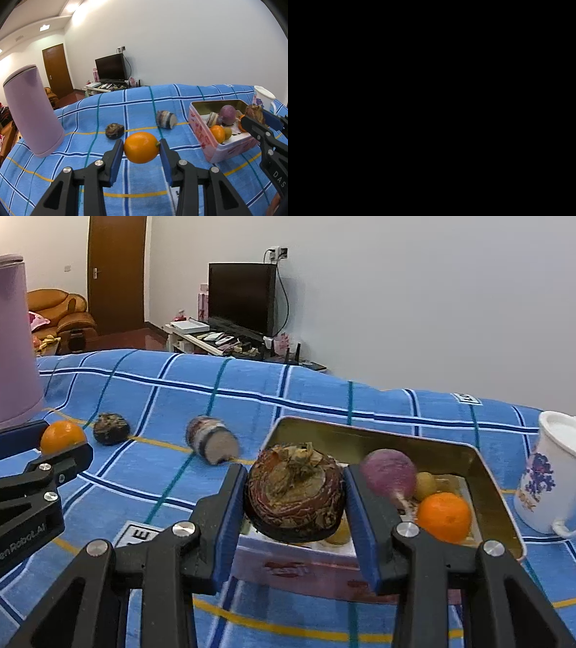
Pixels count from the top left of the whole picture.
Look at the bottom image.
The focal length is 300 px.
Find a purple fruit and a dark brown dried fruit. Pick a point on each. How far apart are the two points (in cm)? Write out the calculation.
Purple fruit: pixel (388, 473), depth ≈ 21.9 cm
Dark brown dried fruit: pixel (295, 492), depth ≈ 10.3 cm
Difference across the image ≈ 7.7 cm
Depth difference = 21.9 - 10.3 = 11.6 cm
Total distance = √(difference across the image² + depth difference²) = √(7.7² + 11.6²) = 13.9 cm
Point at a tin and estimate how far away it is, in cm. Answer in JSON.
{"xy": [493, 497], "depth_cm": 19.9}
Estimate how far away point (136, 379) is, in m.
0.35
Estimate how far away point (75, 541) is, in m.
0.16
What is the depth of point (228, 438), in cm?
28.5
